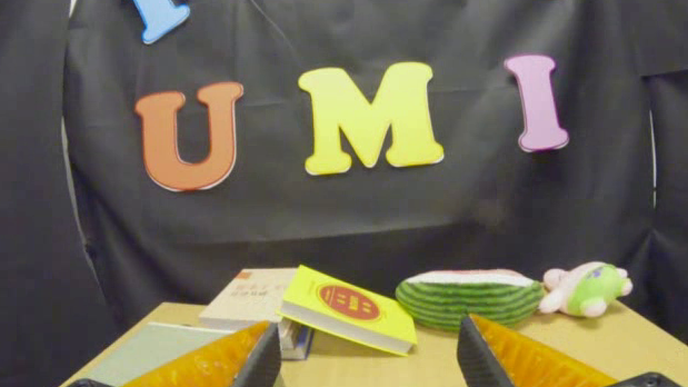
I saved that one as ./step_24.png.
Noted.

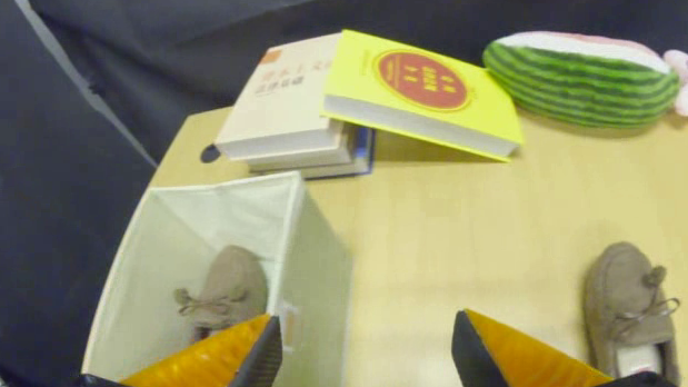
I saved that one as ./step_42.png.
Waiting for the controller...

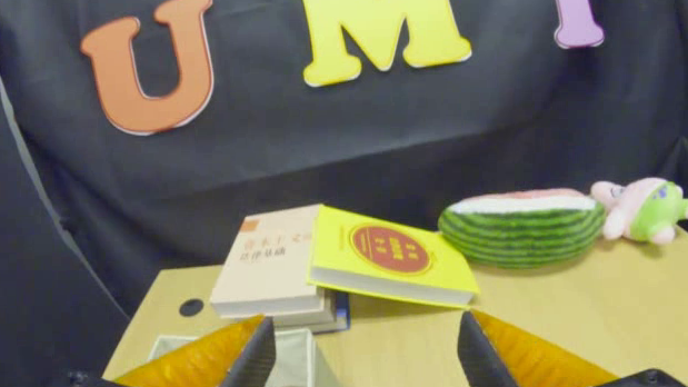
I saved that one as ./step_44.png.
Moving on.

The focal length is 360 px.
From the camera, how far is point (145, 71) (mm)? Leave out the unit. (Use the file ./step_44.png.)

641

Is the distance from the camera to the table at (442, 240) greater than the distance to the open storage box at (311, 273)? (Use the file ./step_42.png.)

yes

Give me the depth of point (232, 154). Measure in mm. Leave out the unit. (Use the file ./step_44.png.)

725

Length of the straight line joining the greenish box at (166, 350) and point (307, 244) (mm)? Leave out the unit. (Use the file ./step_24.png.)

530

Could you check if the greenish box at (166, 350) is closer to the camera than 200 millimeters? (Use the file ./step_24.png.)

no

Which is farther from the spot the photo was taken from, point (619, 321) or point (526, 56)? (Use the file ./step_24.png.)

point (526, 56)

